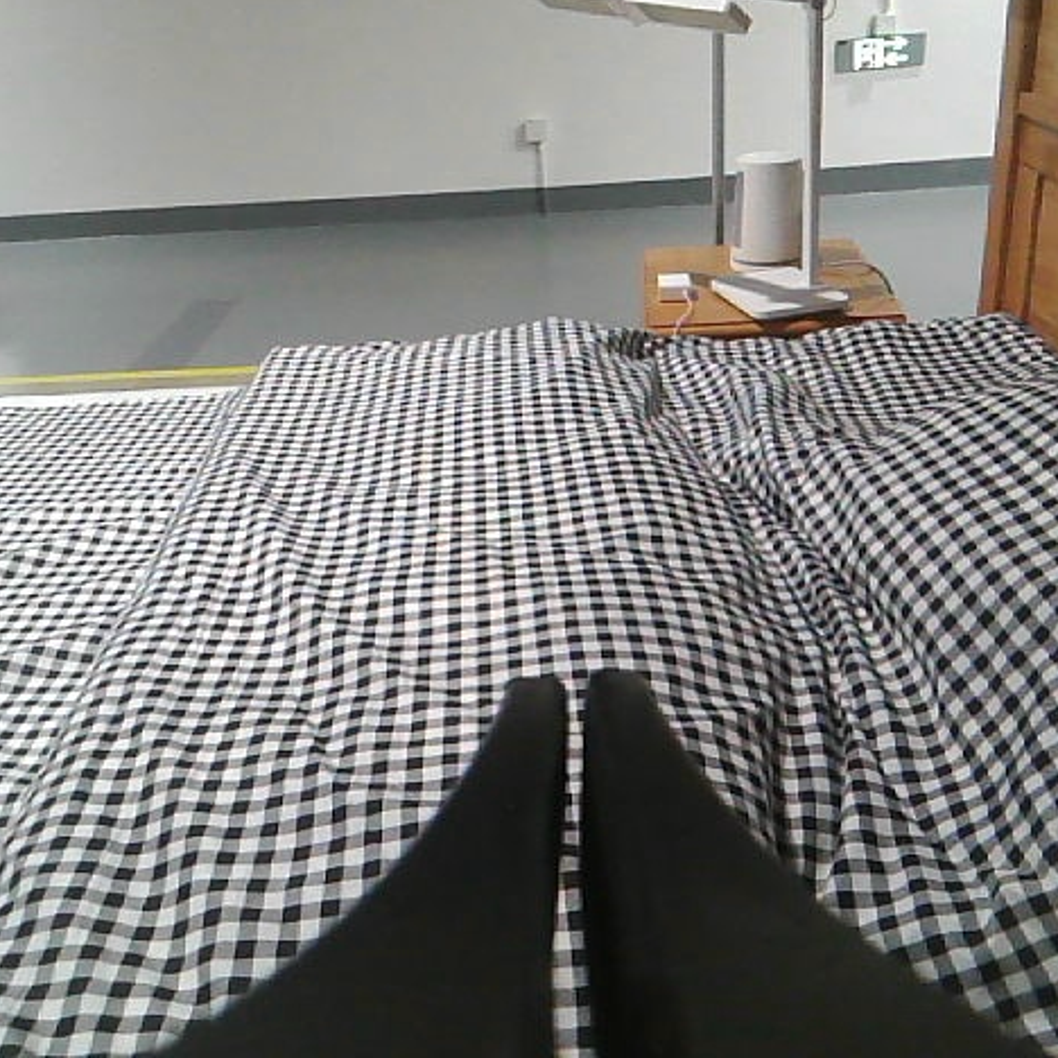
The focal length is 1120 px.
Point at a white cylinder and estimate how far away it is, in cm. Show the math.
Pixel: (769, 175)
Edges: (767, 152), (767, 263)
Size in the image = 263 - 152 = 111 px
Physical size ≈ 18.3 cm
Distance = focal length · physical size / size in the image = 1120 · 18.3 / 111 = 184.6 cm
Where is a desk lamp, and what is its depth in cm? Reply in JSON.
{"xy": [781, 290], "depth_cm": 178.7}
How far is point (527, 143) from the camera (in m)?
4.786
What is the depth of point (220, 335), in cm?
354.0
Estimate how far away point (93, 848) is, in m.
0.642
